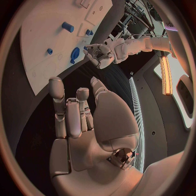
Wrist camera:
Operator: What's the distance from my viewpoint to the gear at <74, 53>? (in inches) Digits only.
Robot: 9.5
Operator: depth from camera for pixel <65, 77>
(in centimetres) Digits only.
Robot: 35.6
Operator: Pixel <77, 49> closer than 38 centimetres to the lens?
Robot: yep
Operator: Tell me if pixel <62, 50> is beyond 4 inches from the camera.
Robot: yep
